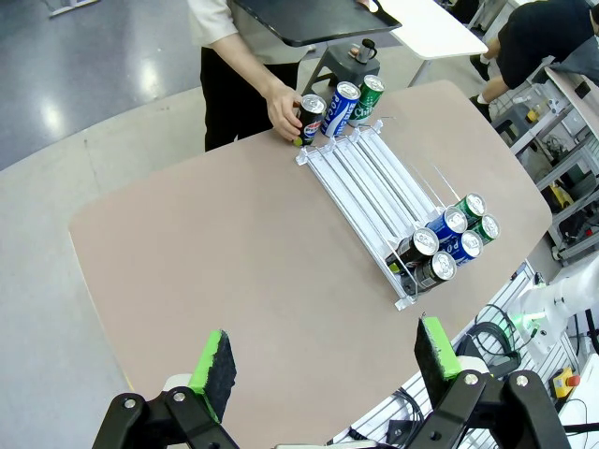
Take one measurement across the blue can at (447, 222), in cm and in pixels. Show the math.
Physical span ≈ 4.7 cm
Edges: (440, 214), (457, 235)
Span in pixels = √((457 − 440)² + (235 − 214)²) = 27 px
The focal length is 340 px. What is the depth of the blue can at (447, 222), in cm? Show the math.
Distance = focal length × physical span / span in pixels = 340 × 4.7 / 27 = 59.2 cm
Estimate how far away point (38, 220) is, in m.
1.341
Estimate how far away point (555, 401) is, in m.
0.755
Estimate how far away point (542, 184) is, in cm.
196.9
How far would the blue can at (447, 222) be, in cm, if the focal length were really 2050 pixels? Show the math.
Distance = focal length × physical span / span in pixels = 2050 × 4.7 / 27 = 356.9 cm
